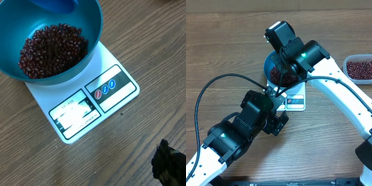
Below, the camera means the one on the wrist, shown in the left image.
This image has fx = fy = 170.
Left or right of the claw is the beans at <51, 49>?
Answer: left
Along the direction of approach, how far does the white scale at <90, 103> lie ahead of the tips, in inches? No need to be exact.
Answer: 7 inches
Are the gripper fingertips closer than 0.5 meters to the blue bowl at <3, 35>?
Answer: yes
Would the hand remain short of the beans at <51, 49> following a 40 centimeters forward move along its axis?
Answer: no
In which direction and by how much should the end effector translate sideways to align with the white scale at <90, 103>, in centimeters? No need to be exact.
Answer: 2 centimeters right
